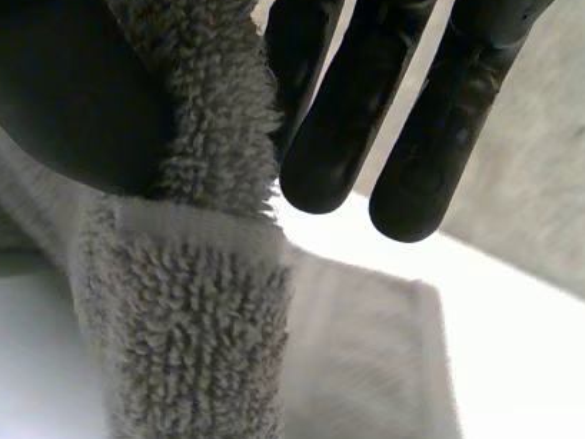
- Distance, the spot at x=534, y=286 to the spot at x=519, y=205, in m?
- 0.091 m
- Given the spot at x=534, y=286 and the spot at x=544, y=368, return the one closer to the camera.
- the spot at x=544, y=368
- Is the distance from the camera to the spot at x=492, y=313 smaller than the distance from the camera to the spot at x=528, y=132?
- yes
- Can you estimate how far the spot at x=528, y=199 is from the spot at x=544, y=368, in m?
- 0.272 m
- How far into the scene is the spot at x=528, y=199, counting from the camera, in m?
- 0.607 m
- What depth does the camera see the spot at x=574, y=5 at, in m?
- 0.568 m
